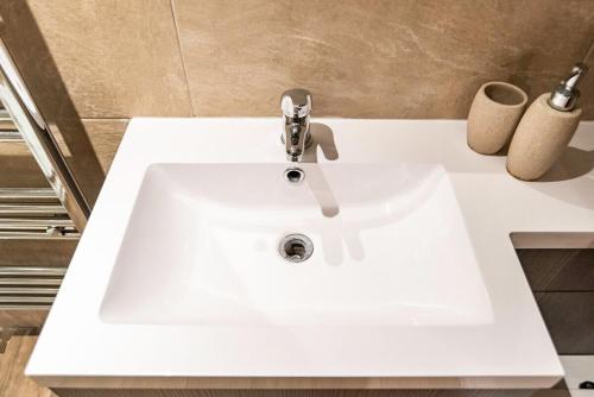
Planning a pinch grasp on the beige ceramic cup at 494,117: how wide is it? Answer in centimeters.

6.9 cm.

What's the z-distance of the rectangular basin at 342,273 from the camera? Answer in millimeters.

855 mm.

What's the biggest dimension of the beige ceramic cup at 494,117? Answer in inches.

4.3 in.

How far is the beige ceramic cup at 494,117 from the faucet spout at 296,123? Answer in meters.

0.286 m.

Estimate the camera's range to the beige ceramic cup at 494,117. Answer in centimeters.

84.3 cm.

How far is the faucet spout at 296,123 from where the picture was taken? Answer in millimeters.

825 mm.

